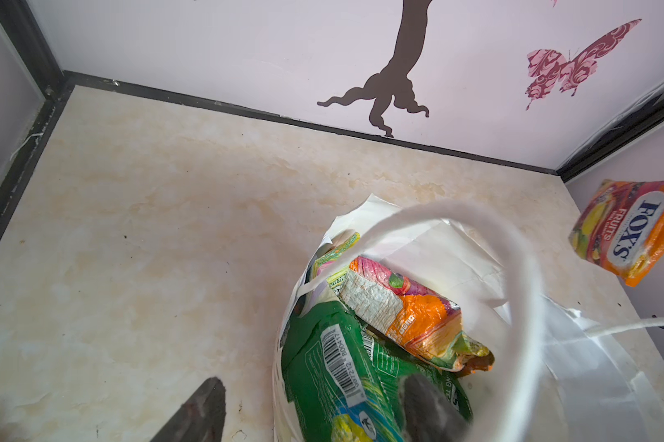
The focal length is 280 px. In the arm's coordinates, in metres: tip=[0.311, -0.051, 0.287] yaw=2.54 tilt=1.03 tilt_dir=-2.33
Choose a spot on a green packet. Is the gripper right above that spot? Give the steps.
Green packet: pixel (332, 377)
Going straight down, the gripper lands at: (250, 409)
Offset right in the picture ≈ 0.026 m
Offset up in the picture ≈ 0.010 m
Picture right, in the arm's axes = (cos(yaw), sin(yaw)) = (cos(2.54), sin(2.54)) = (-0.824, 0.566)
Picture up, in the arm's axes = (-sin(yaw), cos(yaw)) = (-0.566, -0.824)
Move = offset right × picture right + offset up × picture up = 0.026 × (-0.824, 0.566) + 0.010 × (-0.566, -0.824) = (-0.027, 0.006) m
New position = tip + move = (0.311, -0.051) + (-0.027, 0.006) = (0.284, -0.045) m
Length of the move = √((-0.027)² + 0.006²) = 0.028 m
Lined up (within 0.02 m)? 0.028 ≥ 0.02, so no
